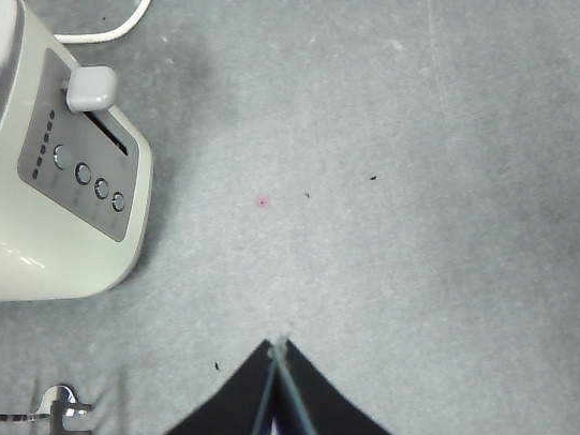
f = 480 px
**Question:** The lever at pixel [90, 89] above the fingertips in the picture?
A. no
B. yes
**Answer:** B

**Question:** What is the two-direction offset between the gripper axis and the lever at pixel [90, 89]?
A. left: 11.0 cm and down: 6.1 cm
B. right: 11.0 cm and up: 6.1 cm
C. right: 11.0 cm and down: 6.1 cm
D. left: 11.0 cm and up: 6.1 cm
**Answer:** D

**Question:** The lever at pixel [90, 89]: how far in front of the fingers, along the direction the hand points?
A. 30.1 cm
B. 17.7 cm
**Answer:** B

